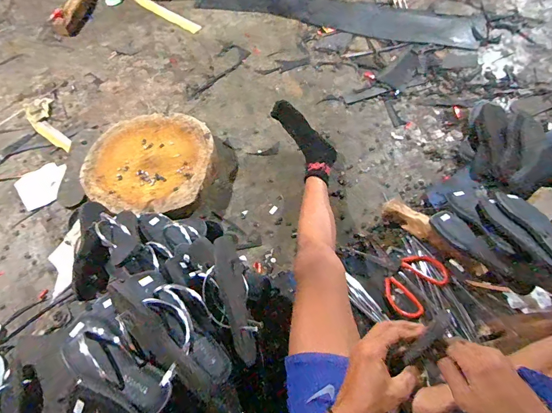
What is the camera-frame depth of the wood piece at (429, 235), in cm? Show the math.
Opposite edges: (383, 204), (487, 271)
Actual size across the line of sight ≈ 29.8 cm
Size in pixels = √((487 - 383)² + (271 - 204)²) = 124 px
Focal length ≈ 340 px
Depth = focal length × actual size / size in pixels = 340 × 29.8 / 124 = 81.7 cm
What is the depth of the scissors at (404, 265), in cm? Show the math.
Opposite edges: (350, 250), (449, 281)
Actual size across the line of sight ≈ 24.1 cm
Size in pixels = √((449 - 350)² + (281 - 250)²) = 104 px
Depth = focal length × actual size / size in pixels = 340 × 24.1 / 104 = 78.8 cm
